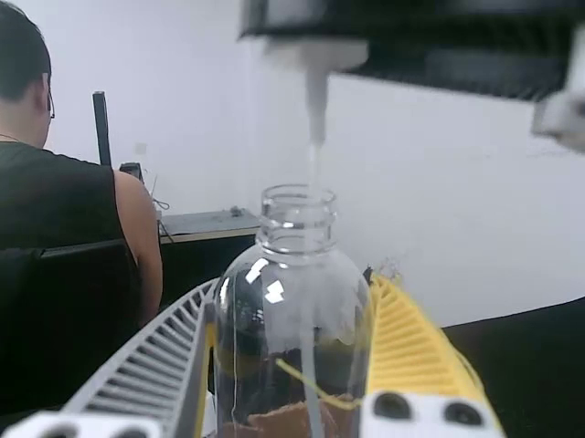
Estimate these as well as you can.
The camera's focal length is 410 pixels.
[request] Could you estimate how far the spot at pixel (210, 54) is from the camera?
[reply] 68.2 inches
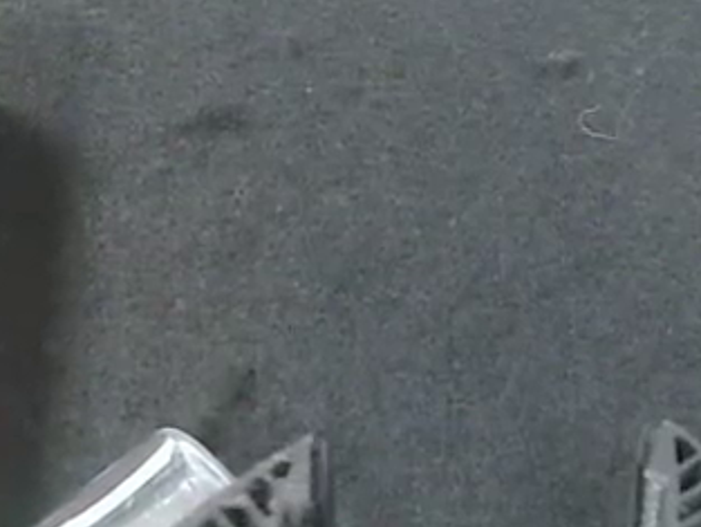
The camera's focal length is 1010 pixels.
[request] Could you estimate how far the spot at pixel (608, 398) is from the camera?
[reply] 8.2 inches
